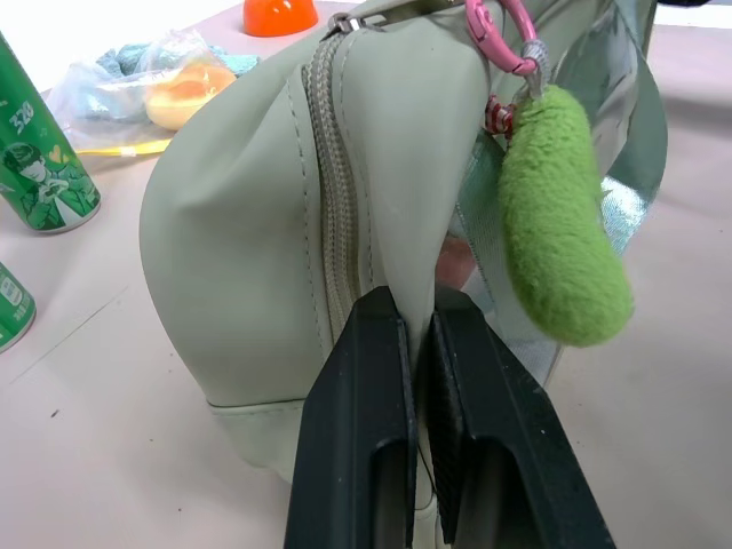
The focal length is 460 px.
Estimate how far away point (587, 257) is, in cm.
7.0
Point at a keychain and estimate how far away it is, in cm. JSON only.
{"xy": [565, 269], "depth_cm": 7.0}
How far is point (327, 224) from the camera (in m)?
0.101
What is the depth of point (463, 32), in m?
0.084
